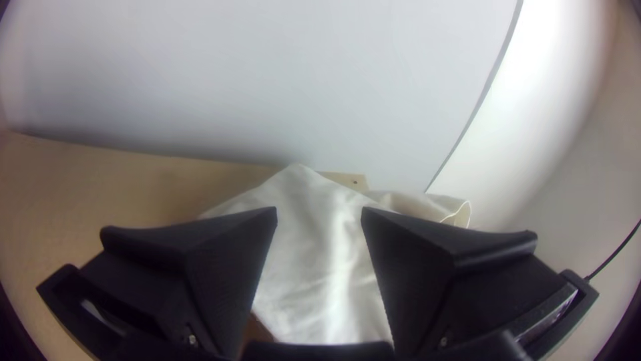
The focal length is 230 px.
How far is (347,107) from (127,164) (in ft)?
1.33

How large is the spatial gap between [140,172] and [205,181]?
0.11 metres

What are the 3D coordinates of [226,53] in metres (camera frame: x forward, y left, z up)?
(0.331, 0.157, 0.164)

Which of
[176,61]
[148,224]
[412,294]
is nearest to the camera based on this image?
[412,294]

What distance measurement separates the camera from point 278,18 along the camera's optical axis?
307 mm

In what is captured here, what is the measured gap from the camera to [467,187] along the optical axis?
667mm

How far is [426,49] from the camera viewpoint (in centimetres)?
36.0

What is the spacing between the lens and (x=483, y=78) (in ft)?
1.32

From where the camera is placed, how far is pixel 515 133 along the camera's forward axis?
528 mm

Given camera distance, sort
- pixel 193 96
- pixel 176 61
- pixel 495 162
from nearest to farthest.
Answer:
pixel 176 61, pixel 193 96, pixel 495 162

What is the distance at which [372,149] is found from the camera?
0.50m

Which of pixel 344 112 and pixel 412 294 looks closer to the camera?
pixel 412 294

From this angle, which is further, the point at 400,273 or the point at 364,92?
the point at 364,92

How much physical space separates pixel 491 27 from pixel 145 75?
27.26 inches

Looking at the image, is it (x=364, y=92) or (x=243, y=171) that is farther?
(x=364, y=92)

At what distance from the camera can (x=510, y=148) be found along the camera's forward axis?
57.0 cm

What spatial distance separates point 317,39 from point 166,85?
0.944 ft

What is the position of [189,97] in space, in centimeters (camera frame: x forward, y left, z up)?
(36.9, 24.5, 10.4)

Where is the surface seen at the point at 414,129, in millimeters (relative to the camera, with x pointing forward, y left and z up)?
(479, -206, 53)

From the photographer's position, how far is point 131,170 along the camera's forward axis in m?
0.26

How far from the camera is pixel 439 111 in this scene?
45.4 cm

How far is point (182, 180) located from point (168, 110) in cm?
18.9

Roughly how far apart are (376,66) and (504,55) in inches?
13.06
